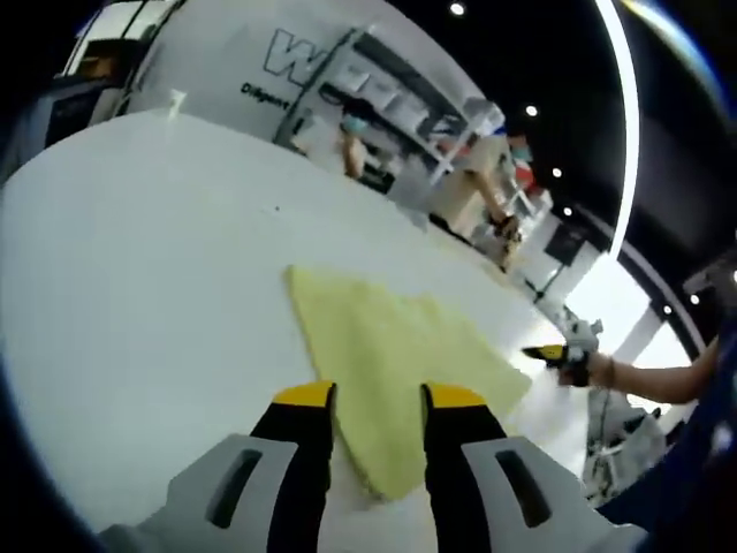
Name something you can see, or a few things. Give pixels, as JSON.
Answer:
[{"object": "curved bright light strip", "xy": [630, 106]}, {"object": "broad white table", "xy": [138, 255]}]

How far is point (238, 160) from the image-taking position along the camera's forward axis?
418 millimetres

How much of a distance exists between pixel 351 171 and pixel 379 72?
145.6cm

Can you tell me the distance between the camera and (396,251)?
514 mm

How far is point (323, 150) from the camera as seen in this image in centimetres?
146.0

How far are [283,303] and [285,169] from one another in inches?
18.28

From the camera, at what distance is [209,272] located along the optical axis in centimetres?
17.6

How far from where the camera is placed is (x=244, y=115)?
176.4cm

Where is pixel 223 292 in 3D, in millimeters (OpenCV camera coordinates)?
(-121, 12, 172)

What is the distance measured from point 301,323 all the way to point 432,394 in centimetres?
14.0

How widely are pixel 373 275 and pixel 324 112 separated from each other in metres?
2.389

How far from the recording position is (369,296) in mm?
296

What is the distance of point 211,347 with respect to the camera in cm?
13.1

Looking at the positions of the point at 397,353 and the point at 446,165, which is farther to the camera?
the point at 446,165

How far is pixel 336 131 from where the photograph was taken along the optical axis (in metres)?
1.460

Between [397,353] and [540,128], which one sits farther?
[540,128]

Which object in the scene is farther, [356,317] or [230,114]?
[230,114]

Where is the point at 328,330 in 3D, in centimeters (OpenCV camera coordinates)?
(-4.0, 4.7, 21.2)
